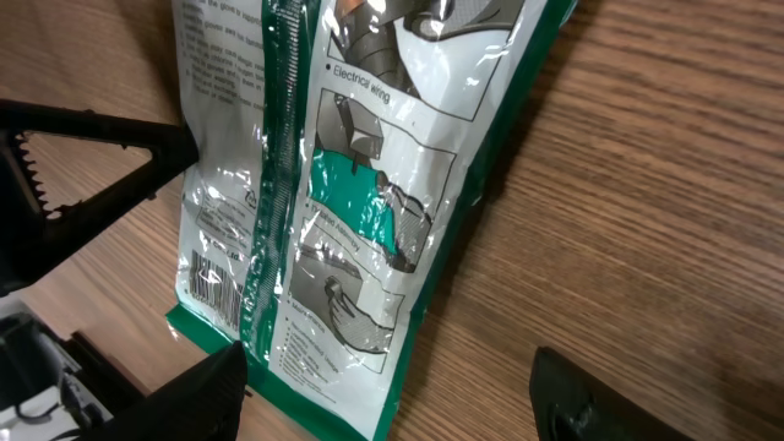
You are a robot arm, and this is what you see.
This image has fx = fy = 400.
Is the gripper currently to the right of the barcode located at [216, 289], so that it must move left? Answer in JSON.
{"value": true}
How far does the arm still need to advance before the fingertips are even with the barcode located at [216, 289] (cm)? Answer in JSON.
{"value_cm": 8.8}
